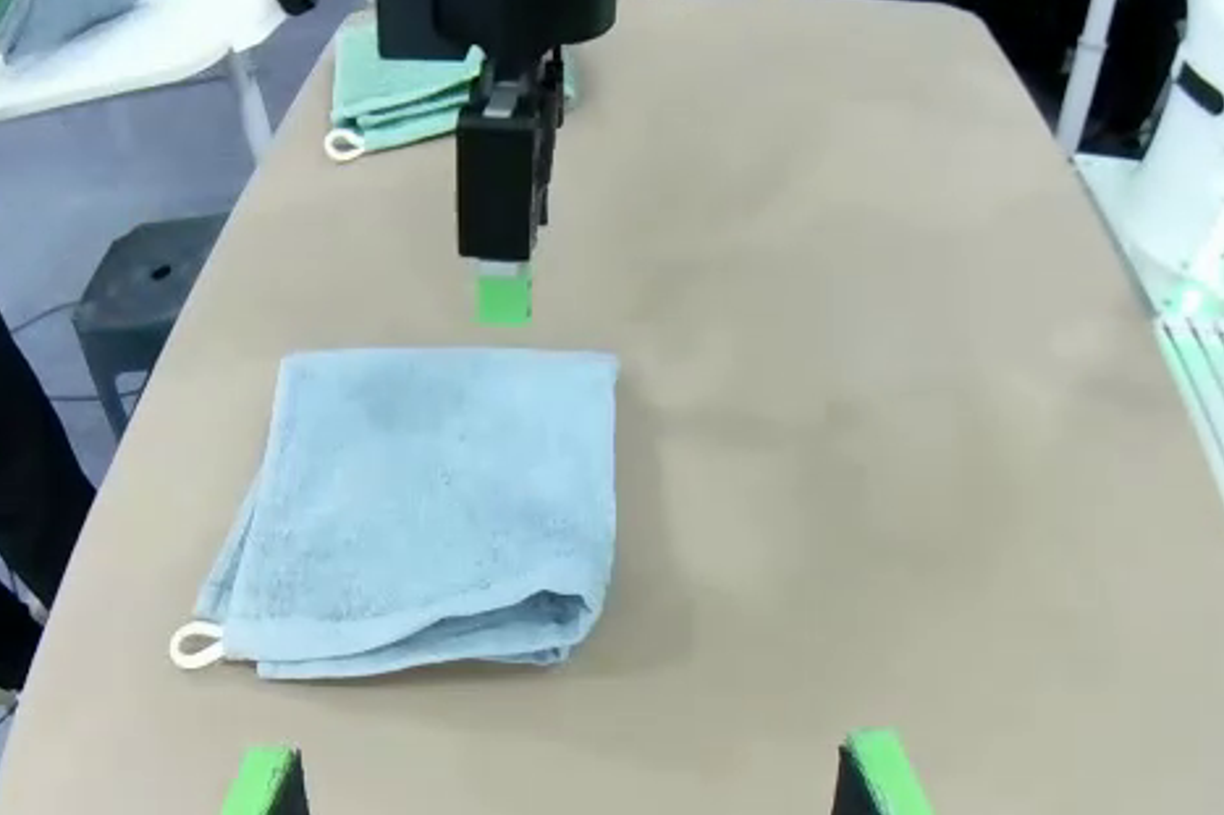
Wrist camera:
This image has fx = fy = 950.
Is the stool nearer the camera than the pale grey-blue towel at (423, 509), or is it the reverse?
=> the pale grey-blue towel
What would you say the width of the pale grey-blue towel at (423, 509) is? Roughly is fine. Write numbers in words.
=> eighteen centimetres
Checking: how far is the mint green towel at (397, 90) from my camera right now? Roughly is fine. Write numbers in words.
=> sixty-six centimetres
